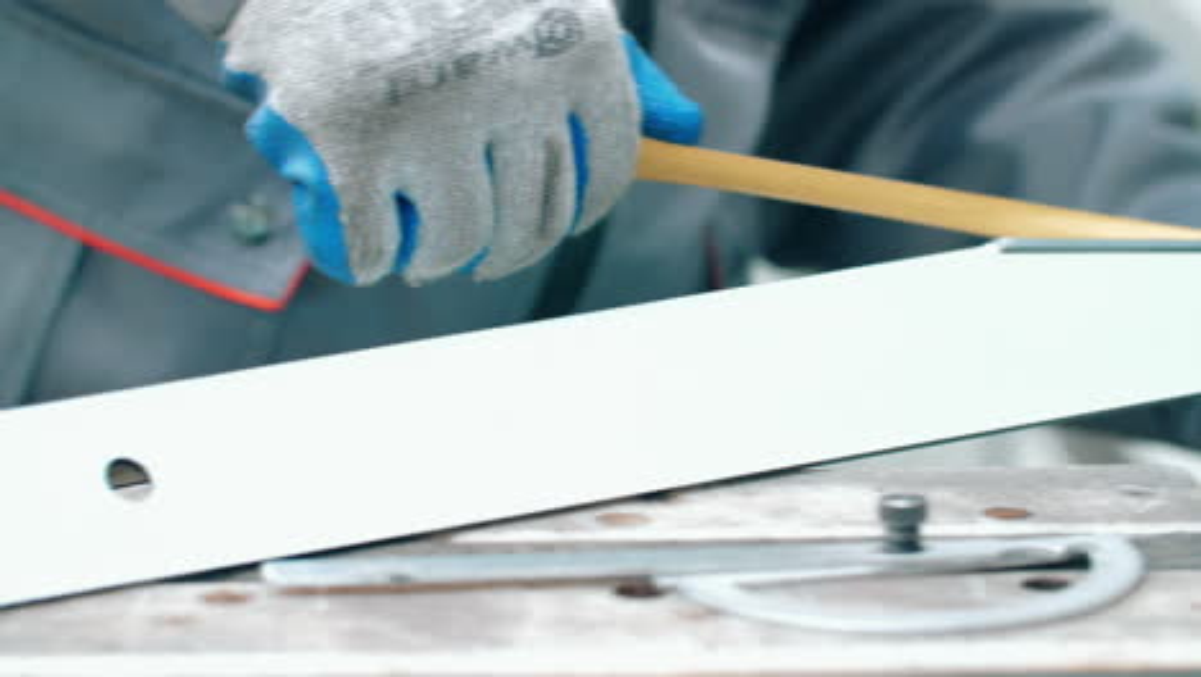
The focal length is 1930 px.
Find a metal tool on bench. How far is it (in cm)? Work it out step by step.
Pixel: (771, 565)
Edges: (263, 573), (1140, 573)
Span in the image = 1140 - 263 = 877 px
True span ≈ 22.0 cm
Depth = focal length · true span / span in the image = 1930 · 22.0 / 877 = 48.4 cm
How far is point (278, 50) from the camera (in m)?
0.507
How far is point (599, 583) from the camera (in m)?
0.484
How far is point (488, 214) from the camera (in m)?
0.545
